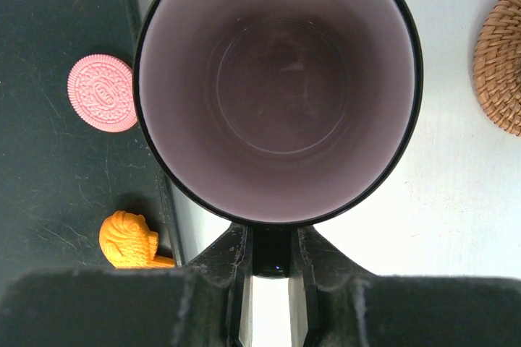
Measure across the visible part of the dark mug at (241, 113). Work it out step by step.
True size ~ 8.2 cm
Edges: (137, 113), (417, 113)
Size in pixels = 417 - 137 = 280 px
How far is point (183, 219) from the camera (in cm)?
21.2
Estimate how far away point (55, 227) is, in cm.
21.8
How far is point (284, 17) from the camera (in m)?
0.136
